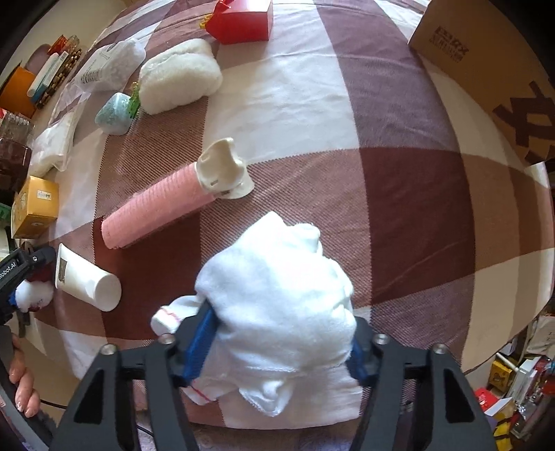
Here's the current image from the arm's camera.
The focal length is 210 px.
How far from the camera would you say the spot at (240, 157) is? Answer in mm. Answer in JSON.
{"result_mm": 126}
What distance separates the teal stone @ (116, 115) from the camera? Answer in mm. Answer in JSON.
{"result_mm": 115}
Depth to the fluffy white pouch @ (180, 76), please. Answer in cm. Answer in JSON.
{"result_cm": 10.2}
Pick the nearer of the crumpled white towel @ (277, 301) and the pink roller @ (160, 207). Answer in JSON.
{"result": "crumpled white towel"}
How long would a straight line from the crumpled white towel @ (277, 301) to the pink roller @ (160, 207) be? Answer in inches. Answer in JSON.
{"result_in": 3.1}
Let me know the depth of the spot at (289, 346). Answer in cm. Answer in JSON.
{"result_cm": 7.9}
